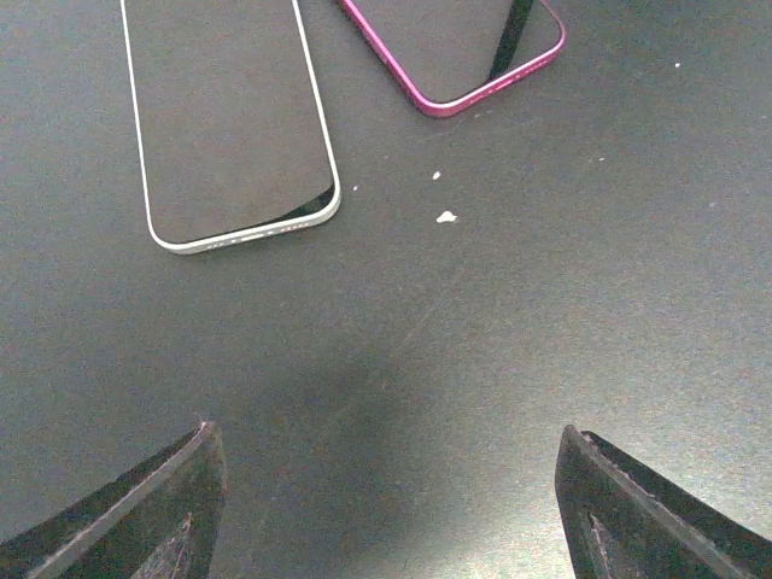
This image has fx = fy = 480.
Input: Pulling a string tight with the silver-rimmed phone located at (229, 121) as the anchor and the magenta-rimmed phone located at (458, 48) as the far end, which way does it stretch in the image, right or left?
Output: right
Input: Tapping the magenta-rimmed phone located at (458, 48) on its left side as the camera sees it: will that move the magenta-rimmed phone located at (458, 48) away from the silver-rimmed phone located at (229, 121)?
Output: yes
